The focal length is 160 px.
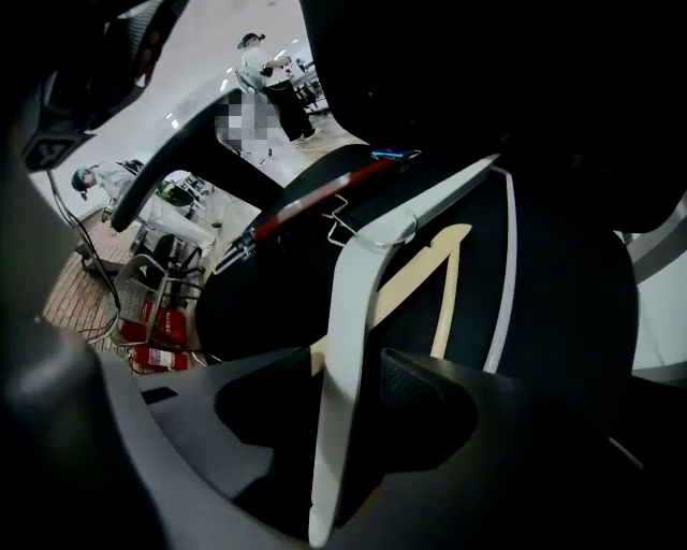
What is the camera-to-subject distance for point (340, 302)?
11.4 centimetres

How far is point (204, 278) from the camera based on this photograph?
4.040 ft

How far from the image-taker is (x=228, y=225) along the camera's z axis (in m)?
1.526

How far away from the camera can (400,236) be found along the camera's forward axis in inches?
4.74

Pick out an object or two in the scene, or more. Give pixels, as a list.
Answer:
- wooden hanger (432, 268)

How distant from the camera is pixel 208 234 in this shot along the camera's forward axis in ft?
4.221

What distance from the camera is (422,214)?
125 millimetres

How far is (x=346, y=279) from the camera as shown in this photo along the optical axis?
0.118 m
